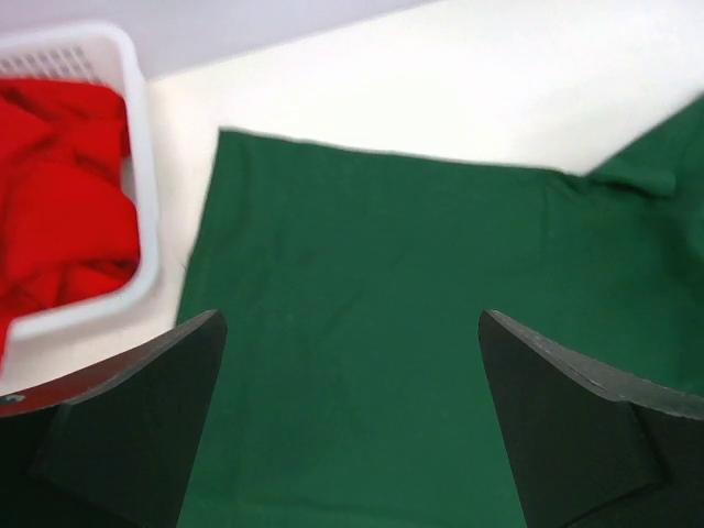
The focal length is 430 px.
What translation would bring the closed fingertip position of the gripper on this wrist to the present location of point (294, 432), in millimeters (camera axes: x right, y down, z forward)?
(-52, 124, 225)

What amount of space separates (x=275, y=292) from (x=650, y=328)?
0.36 meters

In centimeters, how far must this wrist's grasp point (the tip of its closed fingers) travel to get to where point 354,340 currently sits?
25.3

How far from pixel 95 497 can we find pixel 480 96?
503 mm

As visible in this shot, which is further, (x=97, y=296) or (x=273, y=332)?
(x=273, y=332)

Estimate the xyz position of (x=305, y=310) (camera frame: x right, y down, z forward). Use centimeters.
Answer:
(-4.7, 3.7, 40.6)

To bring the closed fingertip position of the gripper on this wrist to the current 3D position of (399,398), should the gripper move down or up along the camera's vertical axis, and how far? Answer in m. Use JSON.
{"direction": "down", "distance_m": 0.097}

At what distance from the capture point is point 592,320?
1.337 feet

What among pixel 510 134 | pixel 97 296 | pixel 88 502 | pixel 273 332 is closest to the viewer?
pixel 88 502

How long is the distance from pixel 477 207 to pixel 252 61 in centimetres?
30.3

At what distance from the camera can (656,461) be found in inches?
2.46

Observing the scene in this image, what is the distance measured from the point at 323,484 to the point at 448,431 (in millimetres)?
116

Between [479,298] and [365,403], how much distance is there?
0.475 ft

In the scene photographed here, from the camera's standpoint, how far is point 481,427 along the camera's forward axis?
0.38 m

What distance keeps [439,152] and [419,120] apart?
0.145 feet

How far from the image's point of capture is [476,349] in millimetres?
398

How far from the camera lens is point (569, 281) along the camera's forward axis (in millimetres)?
418

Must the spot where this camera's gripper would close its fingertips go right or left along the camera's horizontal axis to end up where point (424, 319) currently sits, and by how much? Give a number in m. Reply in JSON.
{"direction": "right", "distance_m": 0.066}

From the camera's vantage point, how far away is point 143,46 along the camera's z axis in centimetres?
44.3

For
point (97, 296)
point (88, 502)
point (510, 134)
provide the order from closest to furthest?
point (88, 502) → point (97, 296) → point (510, 134)

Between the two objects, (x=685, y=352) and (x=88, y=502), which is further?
(x=685, y=352)

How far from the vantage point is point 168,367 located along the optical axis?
0.11 m

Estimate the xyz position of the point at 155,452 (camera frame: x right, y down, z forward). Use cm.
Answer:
(-4.7, 4.3, 10.0)

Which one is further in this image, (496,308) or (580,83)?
(580,83)

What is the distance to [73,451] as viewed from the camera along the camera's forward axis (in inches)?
2.80

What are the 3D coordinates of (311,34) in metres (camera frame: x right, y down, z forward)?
(-0.051, -0.275, 0.500)

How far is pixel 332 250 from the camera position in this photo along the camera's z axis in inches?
16.66
